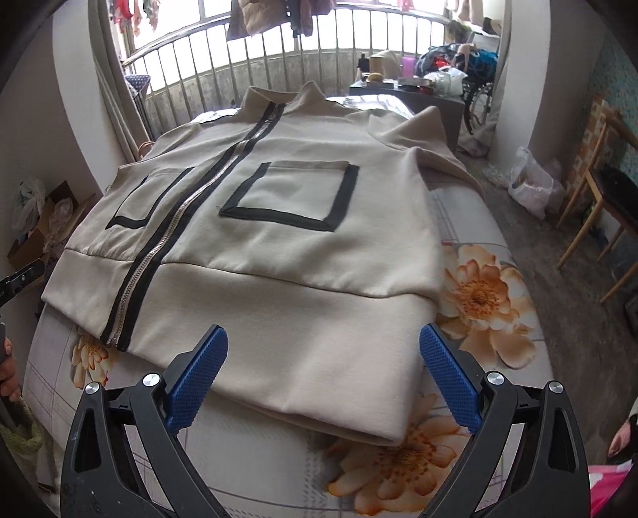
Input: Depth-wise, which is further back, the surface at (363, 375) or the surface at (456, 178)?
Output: Between the surface at (363, 375) and the surface at (456, 178), the more distant from the lens is the surface at (456, 178).
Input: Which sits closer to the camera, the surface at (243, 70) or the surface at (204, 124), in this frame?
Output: Checking the surface at (243, 70) against the surface at (204, 124), the one with less depth is the surface at (204, 124).
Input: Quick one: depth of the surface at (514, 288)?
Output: In this image, the depth of the surface at (514, 288) is roughly 16 cm.
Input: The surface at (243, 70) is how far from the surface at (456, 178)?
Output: Measured in 3D, the distance from the surface at (456, 178) to the surface at (243, 70) is 210 cm.
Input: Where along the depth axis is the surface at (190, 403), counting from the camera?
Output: The surface at (190, 403) sits 7 cm from the camera.
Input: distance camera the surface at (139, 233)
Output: In this image, the depth of the surface at (139, 233) is roughly 22 cm.
